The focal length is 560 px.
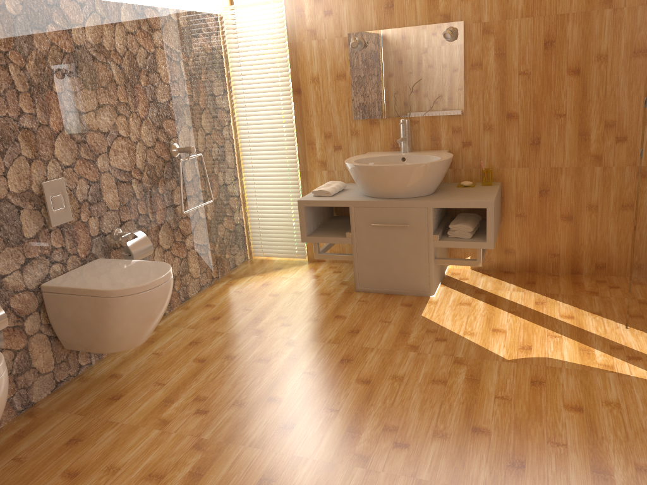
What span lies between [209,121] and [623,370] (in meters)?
2.70

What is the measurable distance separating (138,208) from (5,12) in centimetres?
110

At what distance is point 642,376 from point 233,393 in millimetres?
1703

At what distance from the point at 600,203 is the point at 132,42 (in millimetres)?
2735

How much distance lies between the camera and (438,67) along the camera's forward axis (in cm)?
332

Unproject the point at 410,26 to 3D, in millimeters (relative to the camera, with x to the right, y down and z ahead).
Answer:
(514, -1280, 3314)

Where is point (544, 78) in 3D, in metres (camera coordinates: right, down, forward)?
(1.24, -0.92, 3.14)

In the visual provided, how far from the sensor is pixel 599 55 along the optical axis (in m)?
3.02

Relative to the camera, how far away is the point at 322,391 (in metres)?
2.38

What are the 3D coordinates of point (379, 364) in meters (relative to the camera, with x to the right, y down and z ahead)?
(0.25, 0.56, 2.55)

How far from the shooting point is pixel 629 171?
313 cm

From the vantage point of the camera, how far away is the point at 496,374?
2.40 metres

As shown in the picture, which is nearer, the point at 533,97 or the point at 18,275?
the point at 18,275

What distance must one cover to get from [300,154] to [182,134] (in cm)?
83

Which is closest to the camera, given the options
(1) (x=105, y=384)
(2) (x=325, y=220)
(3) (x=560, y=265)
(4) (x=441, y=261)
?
(1) (x=105, y=384)

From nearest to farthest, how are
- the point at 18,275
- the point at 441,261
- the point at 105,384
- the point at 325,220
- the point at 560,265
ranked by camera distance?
the point at 18,275 < the point at 105,384 < the point at 441,261 < the point at 560,265 < the point at 325,220

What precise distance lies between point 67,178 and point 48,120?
0.27 meters

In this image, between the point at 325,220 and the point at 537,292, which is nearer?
the point at 537,292

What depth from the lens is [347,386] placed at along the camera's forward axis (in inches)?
94.5

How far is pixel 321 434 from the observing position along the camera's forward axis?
210 centimetres

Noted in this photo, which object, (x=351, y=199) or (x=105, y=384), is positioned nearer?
(x=105, y=384)

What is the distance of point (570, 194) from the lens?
10.8 feet

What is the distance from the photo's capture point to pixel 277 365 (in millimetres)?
2615
